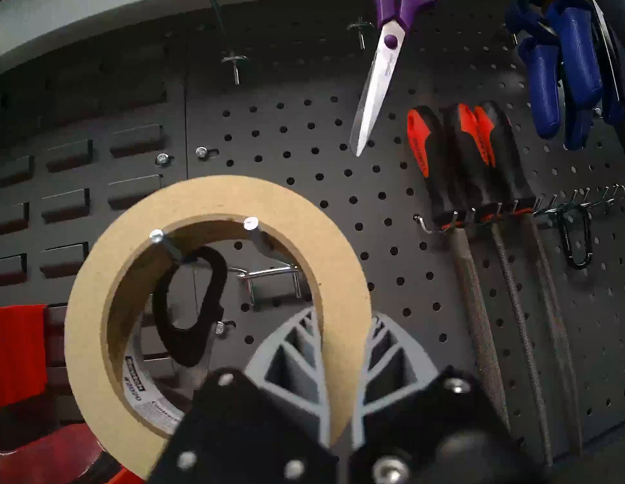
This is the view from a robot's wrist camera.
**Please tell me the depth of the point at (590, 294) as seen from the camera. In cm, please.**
Estimated at 24.3 centimeters.

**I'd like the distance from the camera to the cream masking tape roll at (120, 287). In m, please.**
Somewhere near 0.115 meters.

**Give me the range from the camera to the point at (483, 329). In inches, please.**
That's 8.6 inches.

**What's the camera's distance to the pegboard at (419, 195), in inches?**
The camera is 10.4 inches from the pegboard at (419, 195).

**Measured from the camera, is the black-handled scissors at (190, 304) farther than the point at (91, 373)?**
yes

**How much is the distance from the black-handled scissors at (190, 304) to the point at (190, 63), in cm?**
23.3 centimeters

